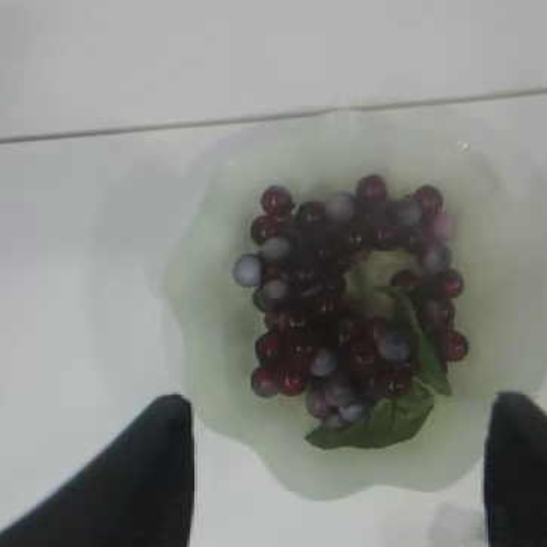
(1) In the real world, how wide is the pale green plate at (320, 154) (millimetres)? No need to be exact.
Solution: The estimated width of the pale green plate at (320, 154) is 209 millimeters.
